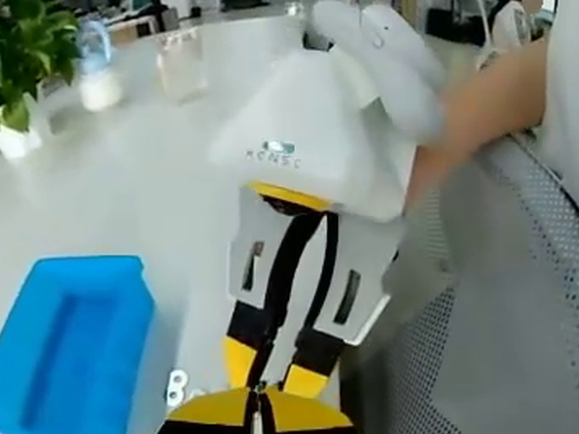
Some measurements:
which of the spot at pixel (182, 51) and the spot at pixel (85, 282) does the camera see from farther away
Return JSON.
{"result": "spot at pixel (182, 51)"}

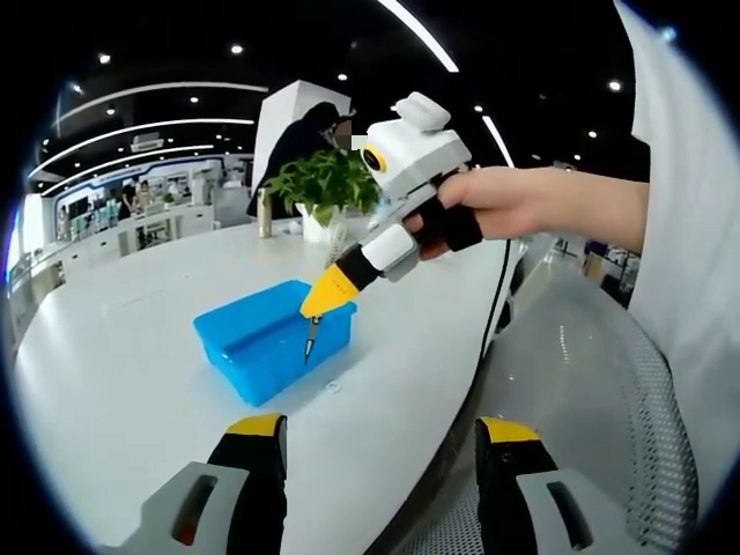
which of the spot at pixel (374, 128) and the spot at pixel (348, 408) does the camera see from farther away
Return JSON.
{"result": "spot at pixel (348, 408)"}

